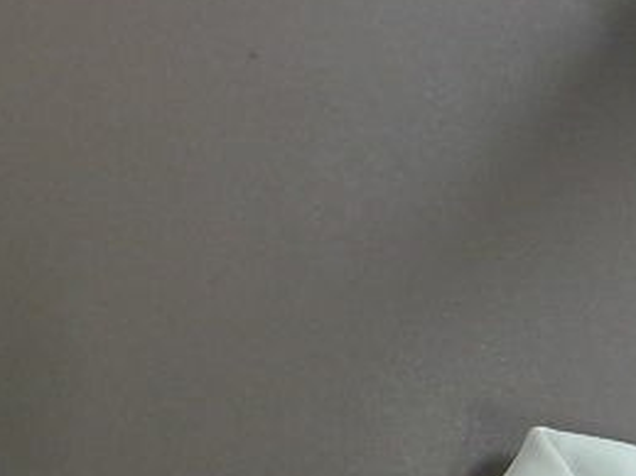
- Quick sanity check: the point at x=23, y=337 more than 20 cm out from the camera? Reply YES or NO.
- YES
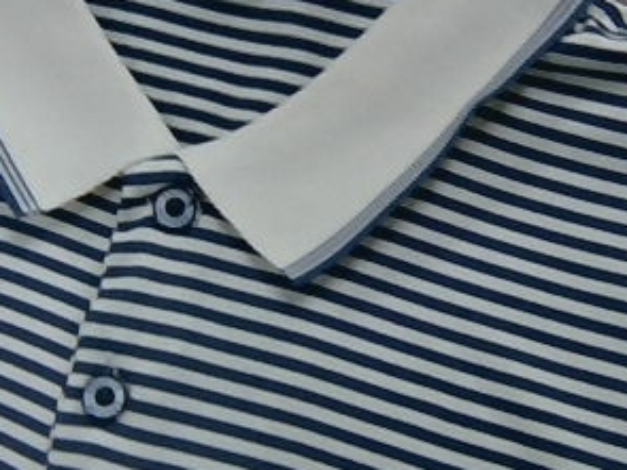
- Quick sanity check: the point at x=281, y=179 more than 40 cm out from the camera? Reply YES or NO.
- NO
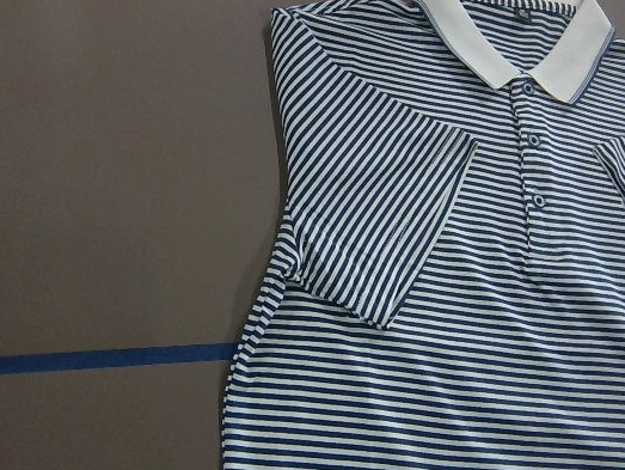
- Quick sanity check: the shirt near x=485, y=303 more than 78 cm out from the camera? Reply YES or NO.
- NO
